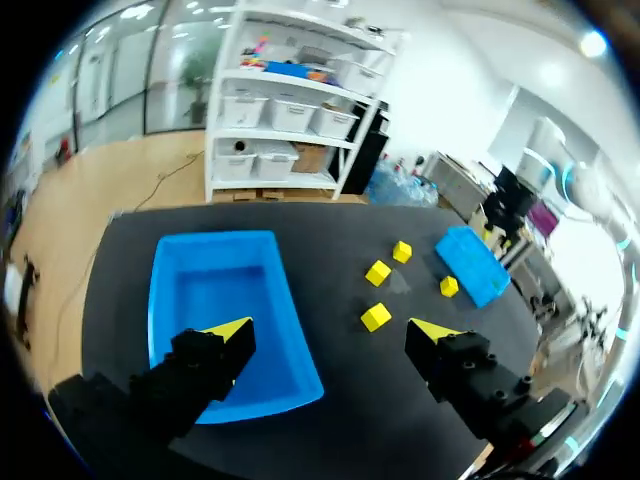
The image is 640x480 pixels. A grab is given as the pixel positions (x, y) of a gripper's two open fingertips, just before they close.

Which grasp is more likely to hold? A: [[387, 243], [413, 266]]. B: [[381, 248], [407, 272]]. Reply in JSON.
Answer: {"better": "A", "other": "misses"}

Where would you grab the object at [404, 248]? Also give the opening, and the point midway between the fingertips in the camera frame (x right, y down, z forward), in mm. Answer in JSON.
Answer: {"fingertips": [[390, 249], [409, 259]], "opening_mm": 54, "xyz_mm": [161, 23, 462]}

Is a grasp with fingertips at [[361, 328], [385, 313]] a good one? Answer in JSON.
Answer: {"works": true}

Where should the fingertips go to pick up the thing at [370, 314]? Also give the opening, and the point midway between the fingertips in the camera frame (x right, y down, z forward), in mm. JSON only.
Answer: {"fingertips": [[366, 307], [382, 330]], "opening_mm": 49, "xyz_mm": [73, 121, 323]}

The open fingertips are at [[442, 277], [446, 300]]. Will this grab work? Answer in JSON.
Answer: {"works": true}

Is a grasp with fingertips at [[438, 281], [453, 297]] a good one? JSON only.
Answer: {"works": true}

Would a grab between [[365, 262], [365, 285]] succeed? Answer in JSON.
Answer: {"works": false, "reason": "slips"}

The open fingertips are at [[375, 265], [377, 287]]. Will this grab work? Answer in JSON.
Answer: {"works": true}

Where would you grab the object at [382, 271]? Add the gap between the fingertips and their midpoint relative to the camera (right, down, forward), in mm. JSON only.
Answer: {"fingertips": [[365, 267], [386, 284]], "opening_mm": 52, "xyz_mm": [88, 60, 392]}

